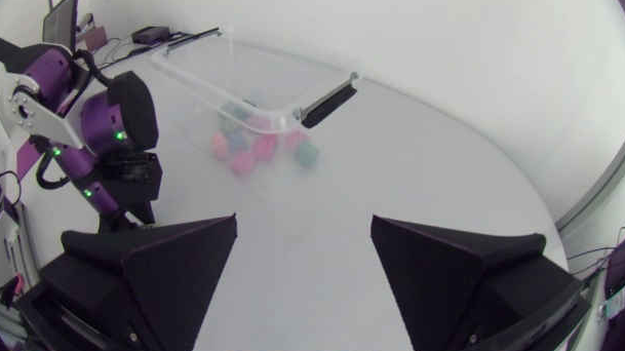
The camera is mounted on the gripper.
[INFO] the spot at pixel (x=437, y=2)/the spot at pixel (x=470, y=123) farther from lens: spot at pixel (x=470, y=123)
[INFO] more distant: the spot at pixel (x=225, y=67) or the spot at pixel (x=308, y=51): spot at pixel (x=225, y=67)
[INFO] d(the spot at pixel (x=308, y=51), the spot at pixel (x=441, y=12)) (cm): 39.2
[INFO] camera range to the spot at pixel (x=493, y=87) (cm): 45.2
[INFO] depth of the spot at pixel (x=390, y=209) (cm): 35.3
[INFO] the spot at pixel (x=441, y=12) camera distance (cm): 39.9
